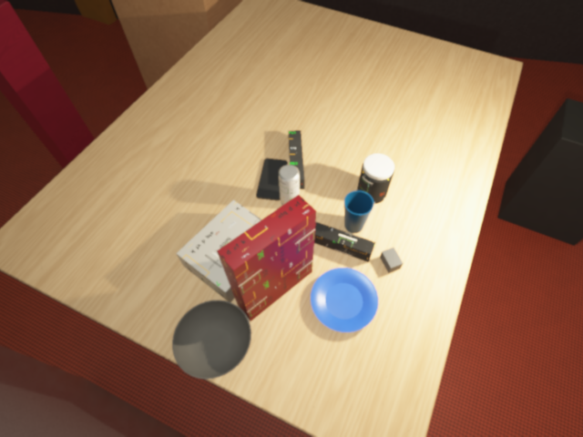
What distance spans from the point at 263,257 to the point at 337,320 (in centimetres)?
29.4

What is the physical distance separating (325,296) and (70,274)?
0.635m

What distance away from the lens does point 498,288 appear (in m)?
1.898

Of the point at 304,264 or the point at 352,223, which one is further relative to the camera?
the point at 352,223

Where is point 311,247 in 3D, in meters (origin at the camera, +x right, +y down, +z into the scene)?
(0.046, 0.064, 0.854)

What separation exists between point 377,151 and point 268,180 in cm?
35.7

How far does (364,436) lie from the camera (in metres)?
0.777

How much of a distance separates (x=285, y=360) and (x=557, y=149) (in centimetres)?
154.0

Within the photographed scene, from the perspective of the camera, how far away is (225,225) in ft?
3.192

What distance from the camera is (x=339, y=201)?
109.2 centimetres

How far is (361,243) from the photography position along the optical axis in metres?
0.966

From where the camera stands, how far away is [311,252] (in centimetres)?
87.7

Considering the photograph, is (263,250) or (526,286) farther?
(526,286)

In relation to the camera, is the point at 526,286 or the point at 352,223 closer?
the point at 352,223

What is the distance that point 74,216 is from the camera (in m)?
1.081

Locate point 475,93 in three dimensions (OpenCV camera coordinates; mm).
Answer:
(655, -444, 1334)

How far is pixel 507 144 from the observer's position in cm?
242.2
